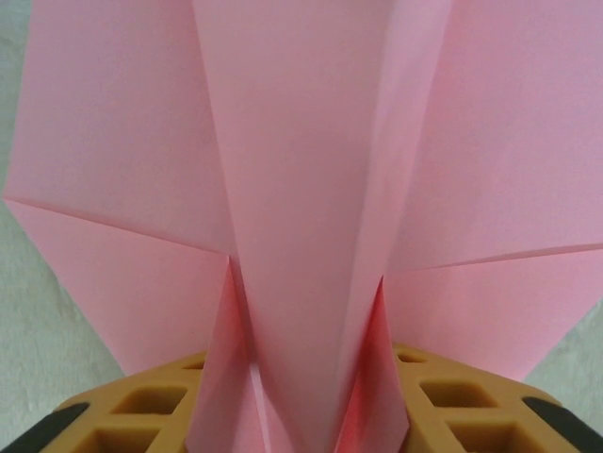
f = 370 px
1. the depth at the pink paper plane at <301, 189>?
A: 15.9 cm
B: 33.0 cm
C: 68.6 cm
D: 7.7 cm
D
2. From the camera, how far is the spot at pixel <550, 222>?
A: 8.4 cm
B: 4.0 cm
A
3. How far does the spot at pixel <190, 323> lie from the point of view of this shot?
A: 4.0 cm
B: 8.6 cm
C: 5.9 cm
B
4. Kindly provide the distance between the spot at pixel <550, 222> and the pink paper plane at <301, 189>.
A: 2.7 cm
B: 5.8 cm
B
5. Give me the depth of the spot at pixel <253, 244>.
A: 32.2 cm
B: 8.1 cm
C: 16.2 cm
B
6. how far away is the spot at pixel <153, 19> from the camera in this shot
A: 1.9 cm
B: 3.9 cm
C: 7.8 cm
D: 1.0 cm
C
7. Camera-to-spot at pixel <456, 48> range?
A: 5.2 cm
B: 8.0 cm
B
